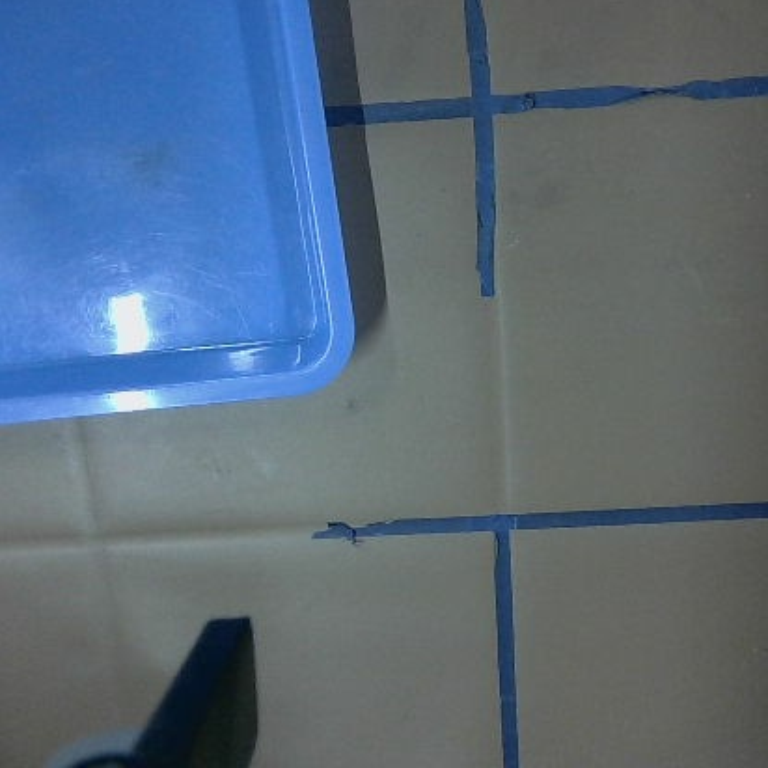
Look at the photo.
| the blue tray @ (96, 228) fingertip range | 39 centimeters |
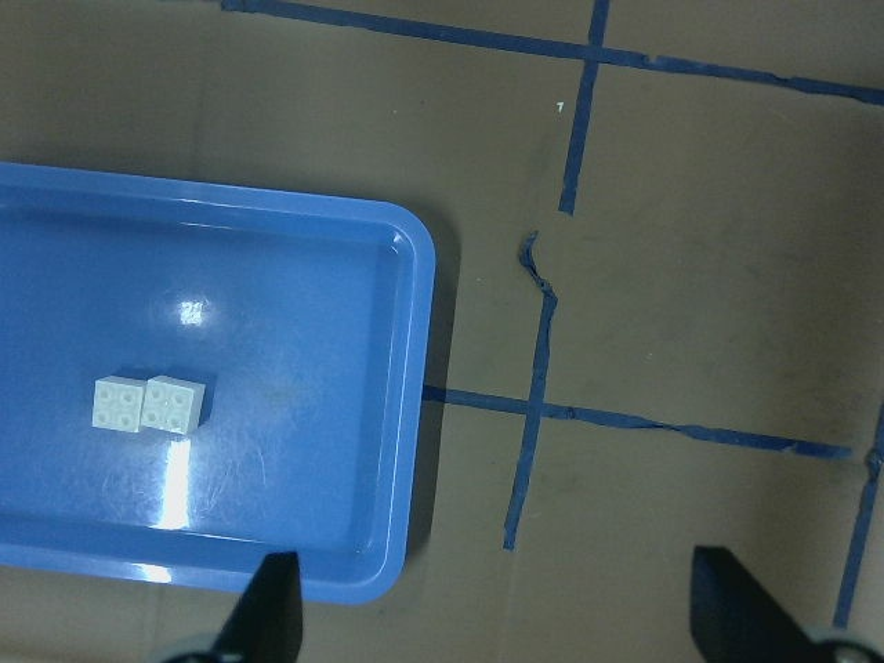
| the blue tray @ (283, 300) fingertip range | 32 centimeters |
